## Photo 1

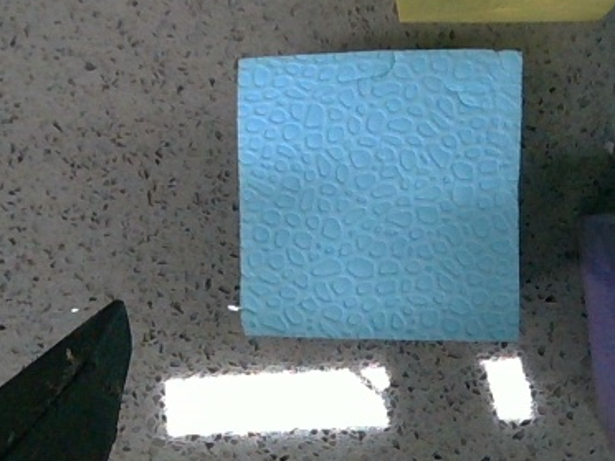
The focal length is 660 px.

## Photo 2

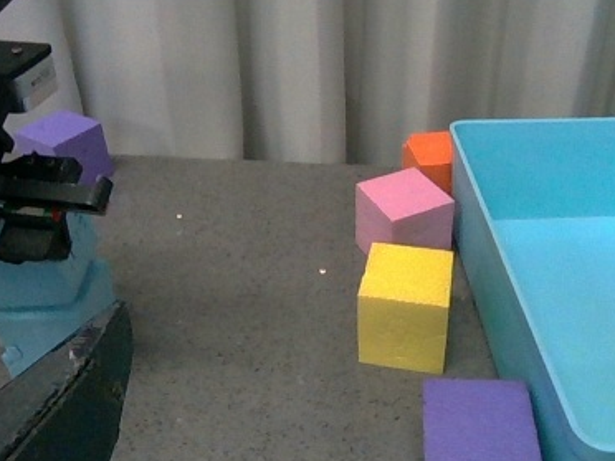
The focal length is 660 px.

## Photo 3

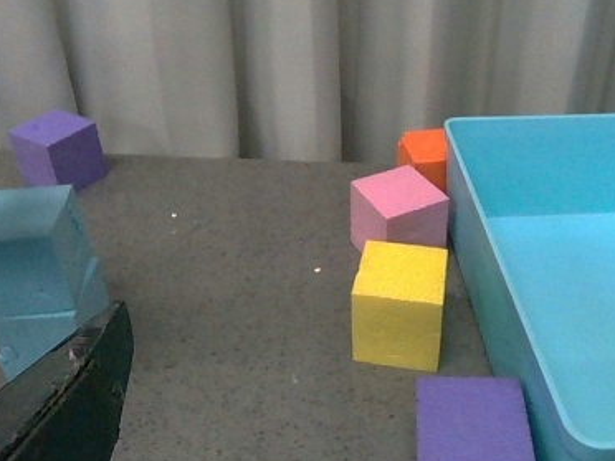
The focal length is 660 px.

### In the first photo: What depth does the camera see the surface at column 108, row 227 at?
206 mm

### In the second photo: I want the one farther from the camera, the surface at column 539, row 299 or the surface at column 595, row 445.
The surface at column 539, row 299

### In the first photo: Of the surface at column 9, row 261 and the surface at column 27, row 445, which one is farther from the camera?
The surface at column 9, row 261

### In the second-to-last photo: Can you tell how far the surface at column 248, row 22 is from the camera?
661 mm

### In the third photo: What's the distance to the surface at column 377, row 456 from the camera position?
408 mm

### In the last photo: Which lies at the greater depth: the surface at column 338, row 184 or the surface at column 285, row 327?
The surface at column 338, row 184

